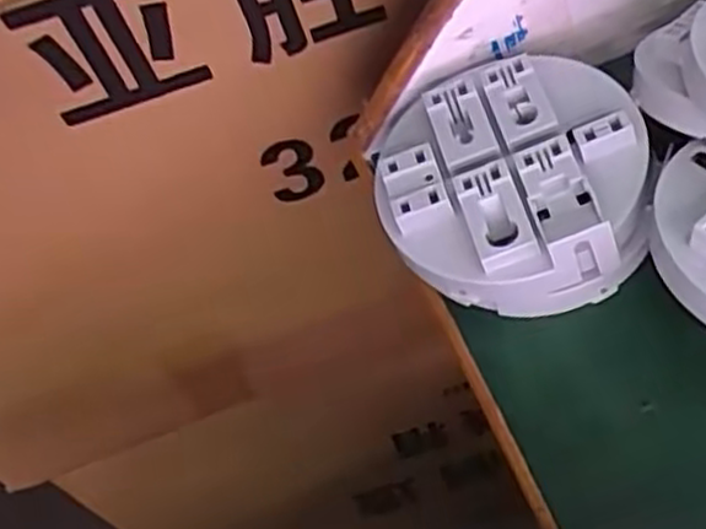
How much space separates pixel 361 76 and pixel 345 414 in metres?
0.358

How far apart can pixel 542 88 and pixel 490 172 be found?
0.042 m

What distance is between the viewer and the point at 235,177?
1.574 feet

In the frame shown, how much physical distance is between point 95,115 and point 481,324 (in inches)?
8.15

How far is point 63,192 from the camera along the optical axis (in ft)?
1.513

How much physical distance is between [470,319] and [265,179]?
188 mm

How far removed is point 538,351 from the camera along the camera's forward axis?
32.0 cm

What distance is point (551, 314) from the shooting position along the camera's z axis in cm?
31.9

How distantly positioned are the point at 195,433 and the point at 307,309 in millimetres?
197

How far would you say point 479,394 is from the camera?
30.2 cm

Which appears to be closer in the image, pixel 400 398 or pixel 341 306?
pixel 341 306

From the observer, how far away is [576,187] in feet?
0.998

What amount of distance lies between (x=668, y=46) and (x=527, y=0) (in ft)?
0.196

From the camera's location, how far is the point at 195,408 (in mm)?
611

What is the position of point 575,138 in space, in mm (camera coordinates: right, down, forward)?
(82, -46, 313)

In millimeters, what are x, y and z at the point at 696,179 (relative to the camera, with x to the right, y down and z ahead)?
(121, -30, 292)

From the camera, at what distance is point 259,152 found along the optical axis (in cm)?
46.9

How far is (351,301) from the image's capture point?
21.90 inches

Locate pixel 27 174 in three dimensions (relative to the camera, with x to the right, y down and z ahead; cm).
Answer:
(-14.2, -4.1, 44.9)
